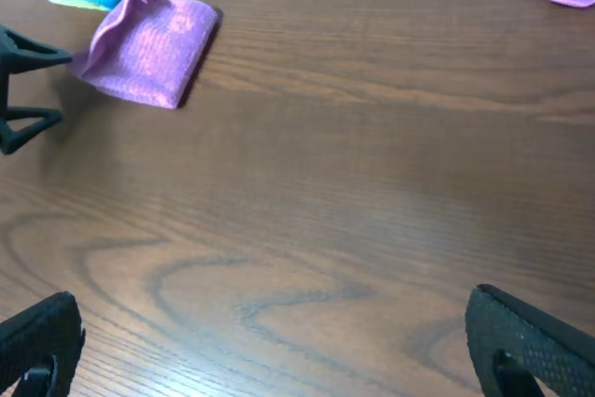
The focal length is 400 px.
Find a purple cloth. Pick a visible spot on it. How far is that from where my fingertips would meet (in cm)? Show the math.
Where the fingertips would meet: at (263, 320), depth ≈ 9.5 cm
Purple cloth: at (138, 63), depth ≈ 46.1 cm
Ahead = object depth − fingertip depth = 46.1 − 9.5 = 36.6 cm
Right of the fingertips ≈ -14.6 cm
Down from the fingertips ≈ -16.3 cm
Distance = √(ahead² + right² + down²) = √(36.6² + (-14.6)² + (-16.3)²) = 42.6 cm
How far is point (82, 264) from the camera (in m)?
0.406
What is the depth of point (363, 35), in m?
0.436
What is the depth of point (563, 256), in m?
0.298
